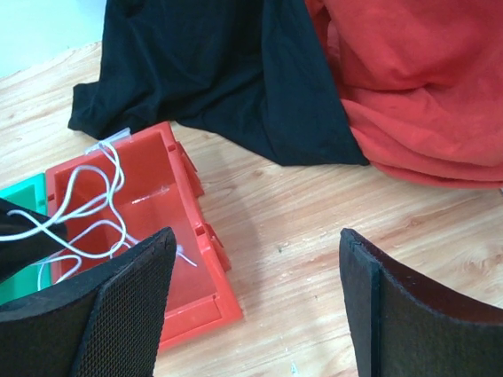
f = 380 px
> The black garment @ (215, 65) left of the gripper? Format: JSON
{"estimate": true}
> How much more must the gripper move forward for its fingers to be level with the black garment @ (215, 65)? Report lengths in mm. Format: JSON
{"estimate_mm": 280}
